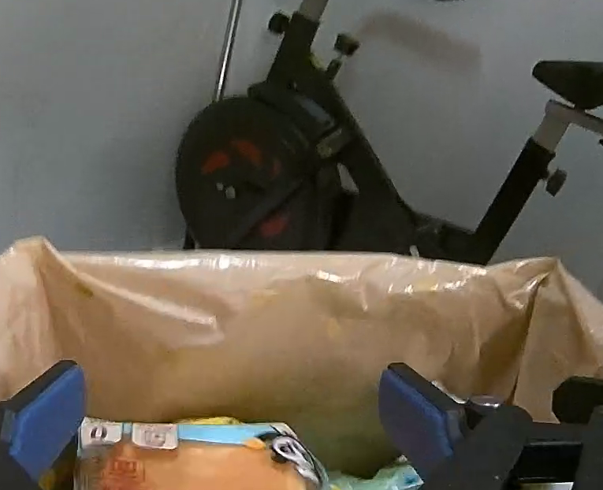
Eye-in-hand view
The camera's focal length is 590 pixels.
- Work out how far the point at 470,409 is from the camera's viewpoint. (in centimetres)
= 10
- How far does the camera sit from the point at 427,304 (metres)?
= 0.30
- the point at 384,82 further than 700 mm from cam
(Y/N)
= Y
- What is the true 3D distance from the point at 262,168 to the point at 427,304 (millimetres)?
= 1099
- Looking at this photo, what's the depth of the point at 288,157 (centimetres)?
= 133
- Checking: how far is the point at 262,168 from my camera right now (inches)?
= 54
